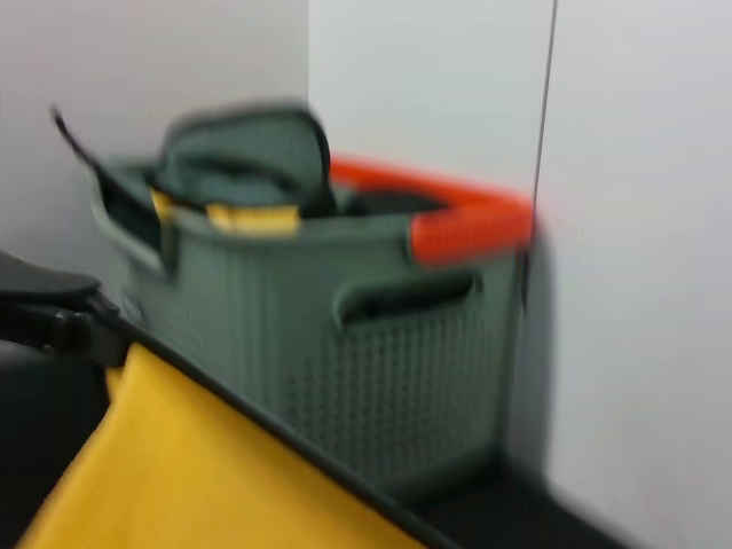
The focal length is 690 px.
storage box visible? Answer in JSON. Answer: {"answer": true}
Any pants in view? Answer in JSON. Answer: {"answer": false}
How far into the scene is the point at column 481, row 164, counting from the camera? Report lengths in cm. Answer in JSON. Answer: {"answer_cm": 56.4}
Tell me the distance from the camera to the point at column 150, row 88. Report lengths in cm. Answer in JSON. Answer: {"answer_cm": 72.9}
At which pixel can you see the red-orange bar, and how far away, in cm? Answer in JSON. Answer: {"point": [469, 222], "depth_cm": 44.3}
